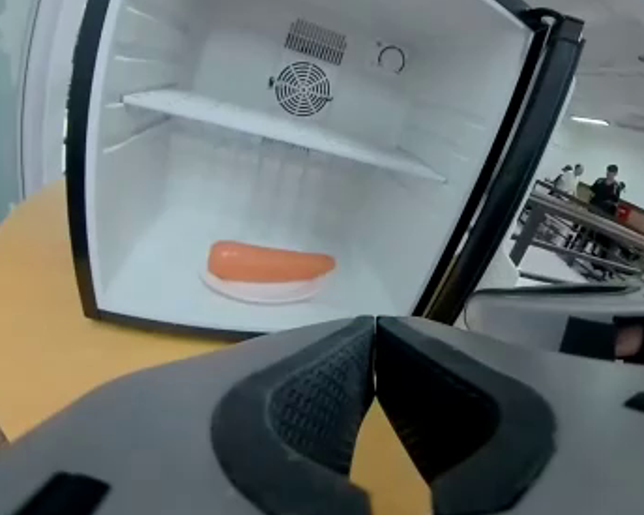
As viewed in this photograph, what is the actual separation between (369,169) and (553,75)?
33.0 centimetres

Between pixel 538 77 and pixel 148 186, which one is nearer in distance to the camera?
pixel 538 77

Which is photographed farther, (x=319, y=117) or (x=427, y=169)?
(x=319, y=117)

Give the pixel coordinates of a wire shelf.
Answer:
(279, 128)

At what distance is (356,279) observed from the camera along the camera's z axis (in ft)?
1.48

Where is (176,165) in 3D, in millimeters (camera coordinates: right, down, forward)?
(-233, -133, 416)

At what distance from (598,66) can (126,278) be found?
4947 millimetres

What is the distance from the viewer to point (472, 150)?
0.27 meters

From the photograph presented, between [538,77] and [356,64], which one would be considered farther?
[356,64]

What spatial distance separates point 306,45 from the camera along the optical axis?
1.109 ft

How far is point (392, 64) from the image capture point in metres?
0.37

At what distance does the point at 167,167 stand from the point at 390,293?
392mm

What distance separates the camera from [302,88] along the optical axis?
1.223 feet

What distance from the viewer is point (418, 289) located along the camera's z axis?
0.36 meters

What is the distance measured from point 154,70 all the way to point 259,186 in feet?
0.79

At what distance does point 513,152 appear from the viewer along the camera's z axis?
0.23 m

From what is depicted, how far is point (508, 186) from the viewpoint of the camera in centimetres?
25.1

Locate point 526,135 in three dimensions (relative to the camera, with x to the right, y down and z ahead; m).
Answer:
(0.207, -0.115, 0.220)
